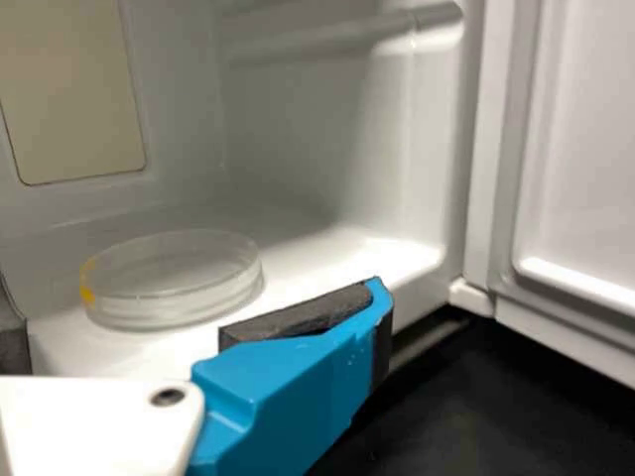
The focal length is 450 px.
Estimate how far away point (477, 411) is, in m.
0.243
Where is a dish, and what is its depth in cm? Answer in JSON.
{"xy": [169, 273], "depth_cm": 26.3}
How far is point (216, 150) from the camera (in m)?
0.461
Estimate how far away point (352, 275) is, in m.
0.258
